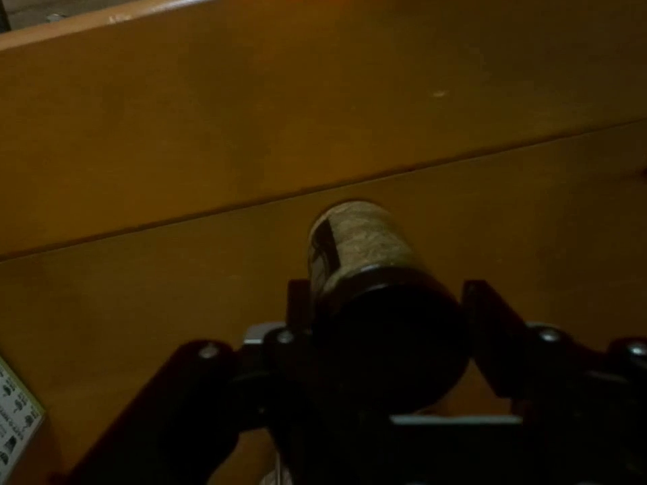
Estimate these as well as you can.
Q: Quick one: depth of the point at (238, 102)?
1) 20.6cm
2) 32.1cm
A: 1) 20.6cm
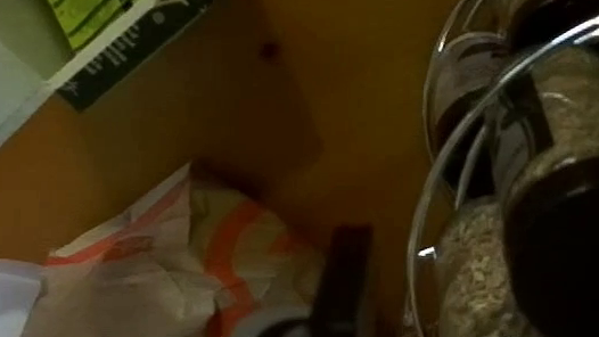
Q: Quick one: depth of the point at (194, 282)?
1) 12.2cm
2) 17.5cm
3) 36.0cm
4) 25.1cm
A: 3) 36.0cm
